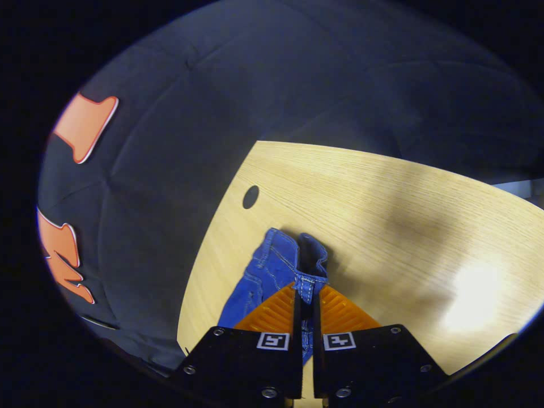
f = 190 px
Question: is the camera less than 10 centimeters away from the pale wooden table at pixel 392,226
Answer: No

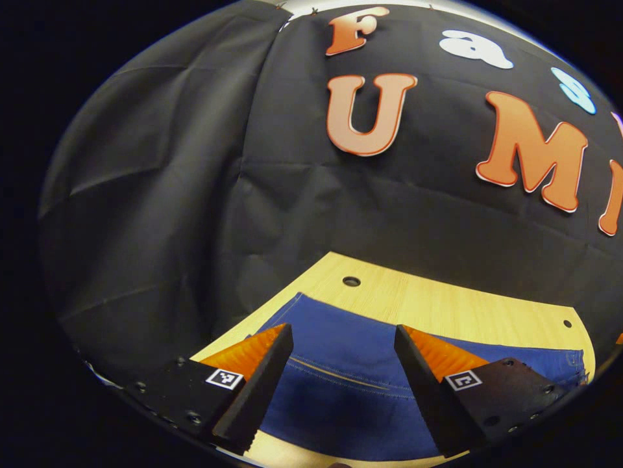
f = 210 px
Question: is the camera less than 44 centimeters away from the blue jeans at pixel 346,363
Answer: Yes

